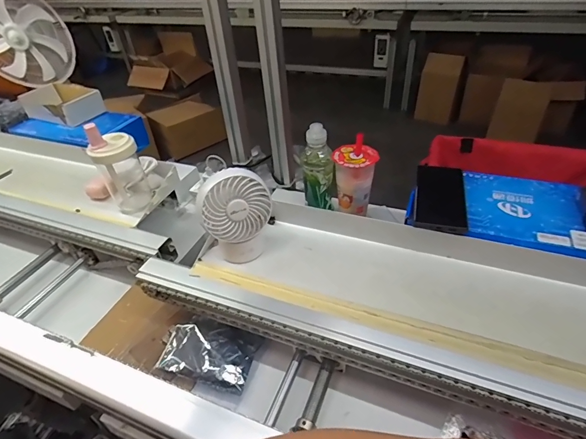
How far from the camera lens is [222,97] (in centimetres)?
87.2

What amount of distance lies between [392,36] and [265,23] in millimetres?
1814

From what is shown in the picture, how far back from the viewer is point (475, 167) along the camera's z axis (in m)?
1.240

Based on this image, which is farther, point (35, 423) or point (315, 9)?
point (315, 9)

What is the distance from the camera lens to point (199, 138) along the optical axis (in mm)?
2077

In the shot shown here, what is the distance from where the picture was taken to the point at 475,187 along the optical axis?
625 mm

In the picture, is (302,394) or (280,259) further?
(280,259)

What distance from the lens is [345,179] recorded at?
73.7cm

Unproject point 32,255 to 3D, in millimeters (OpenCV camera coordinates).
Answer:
(-577, 81, 810)

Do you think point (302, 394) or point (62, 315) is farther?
point (62, 315)

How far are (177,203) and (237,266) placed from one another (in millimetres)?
398

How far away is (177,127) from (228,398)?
1.767 metres

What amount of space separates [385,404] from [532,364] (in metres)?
0.199

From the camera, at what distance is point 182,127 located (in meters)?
2.035

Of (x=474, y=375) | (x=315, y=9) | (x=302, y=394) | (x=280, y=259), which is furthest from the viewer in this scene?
(x=315, y=9)

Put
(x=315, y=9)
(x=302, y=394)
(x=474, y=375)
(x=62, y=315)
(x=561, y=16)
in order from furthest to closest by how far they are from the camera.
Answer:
(x=315, y=9) → (x=561, y=16) → (x=62, y=315) → (x=302, y=394) → (x=474, y=375)

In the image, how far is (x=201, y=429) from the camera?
1.365 ft

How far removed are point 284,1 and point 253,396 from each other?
100.44 inches

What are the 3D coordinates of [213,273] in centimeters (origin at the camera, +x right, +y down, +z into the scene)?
(-12.8, 8.7, 59.0)

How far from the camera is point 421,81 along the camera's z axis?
2.323 metres

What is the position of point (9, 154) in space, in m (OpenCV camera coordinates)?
(-0.714, -0.164, 0.920)

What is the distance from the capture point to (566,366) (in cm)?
43.1

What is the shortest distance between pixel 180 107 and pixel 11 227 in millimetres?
1587
